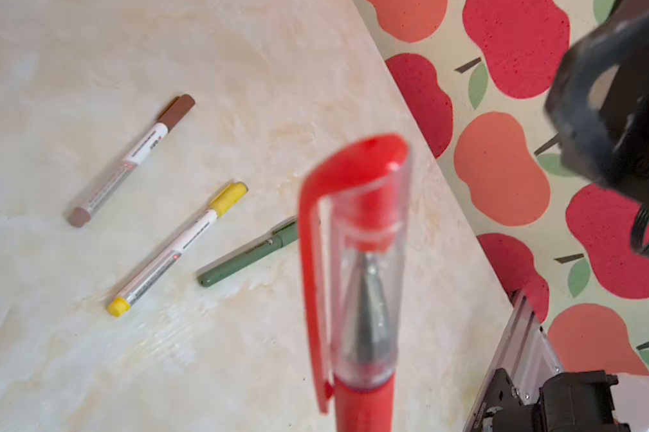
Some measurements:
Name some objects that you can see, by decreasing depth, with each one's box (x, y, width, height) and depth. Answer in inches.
green marker: [197, 217, 101, 70]; 15.1 in
yellow marker: [107, 182, 141, 136]; 11.3 in
brown marker: [68, 94, 127, 134]; 10.4 in

